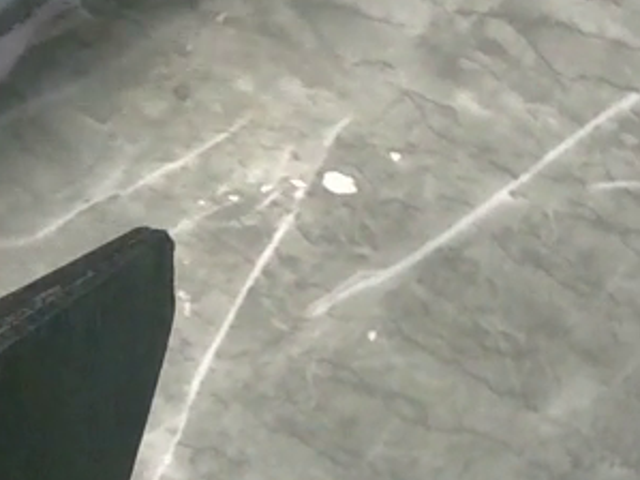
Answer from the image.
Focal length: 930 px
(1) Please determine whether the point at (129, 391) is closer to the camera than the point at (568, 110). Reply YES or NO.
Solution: YES.
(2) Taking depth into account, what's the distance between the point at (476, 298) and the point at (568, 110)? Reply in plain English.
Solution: I get 5.4 centimetres.
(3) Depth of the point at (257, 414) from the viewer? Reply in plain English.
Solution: The camera is 23.1 centimetres from the point at (257, 414).
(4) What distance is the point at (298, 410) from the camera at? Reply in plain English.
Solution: Somewhere near 23.1 centimetres.
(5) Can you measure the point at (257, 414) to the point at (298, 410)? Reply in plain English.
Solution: About 1.0 centimetres apart.
